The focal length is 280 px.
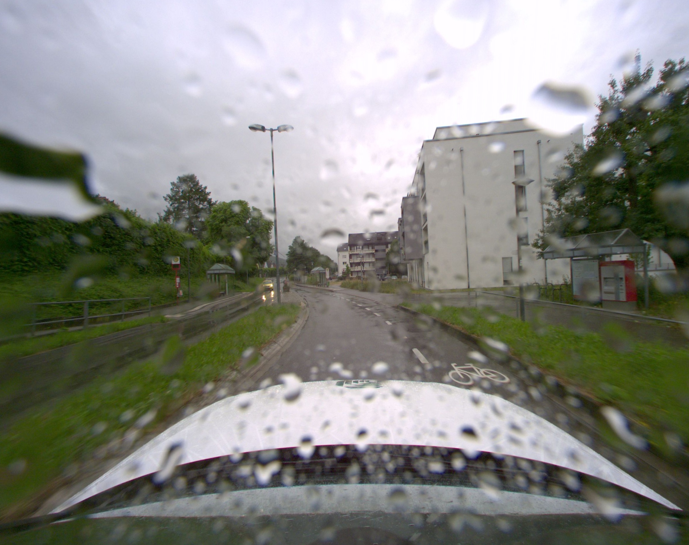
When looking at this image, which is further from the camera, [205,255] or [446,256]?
[205,255]

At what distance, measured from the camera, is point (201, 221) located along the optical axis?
5881 cm

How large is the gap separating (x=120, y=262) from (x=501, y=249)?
2806 cm

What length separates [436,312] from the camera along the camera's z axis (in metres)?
9.16

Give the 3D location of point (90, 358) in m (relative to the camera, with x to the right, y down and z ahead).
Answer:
(-7.15, 2.39, 8.17)

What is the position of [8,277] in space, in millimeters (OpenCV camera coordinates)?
(-12606, 196, 11032)

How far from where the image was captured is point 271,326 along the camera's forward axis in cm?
717

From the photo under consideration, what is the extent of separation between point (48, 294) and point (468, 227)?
86.3ft

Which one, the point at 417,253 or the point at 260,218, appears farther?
the point at 260,218

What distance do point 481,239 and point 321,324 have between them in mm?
20412

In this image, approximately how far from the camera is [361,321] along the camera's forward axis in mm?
9603

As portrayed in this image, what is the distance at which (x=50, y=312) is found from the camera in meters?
10.3

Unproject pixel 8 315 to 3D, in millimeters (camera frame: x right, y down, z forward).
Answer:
(-10431, 1336, 9130)

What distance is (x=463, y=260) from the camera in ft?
80.6

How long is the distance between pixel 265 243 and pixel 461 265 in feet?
128

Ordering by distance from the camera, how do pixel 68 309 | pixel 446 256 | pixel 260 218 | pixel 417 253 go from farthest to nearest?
1. pixel 260 218
2. pixel 417 253
3. pixel 446 256
4. pixel 68 309

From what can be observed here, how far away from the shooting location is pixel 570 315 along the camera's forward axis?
9.73 meters

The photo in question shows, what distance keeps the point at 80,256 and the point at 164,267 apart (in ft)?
24.2

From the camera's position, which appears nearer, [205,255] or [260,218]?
[205,255]

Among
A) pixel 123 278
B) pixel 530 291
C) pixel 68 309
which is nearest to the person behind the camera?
pixel 68 309

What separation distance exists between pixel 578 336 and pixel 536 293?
1207cm

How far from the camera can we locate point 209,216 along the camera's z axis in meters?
50.2

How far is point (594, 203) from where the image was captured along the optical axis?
427 inches
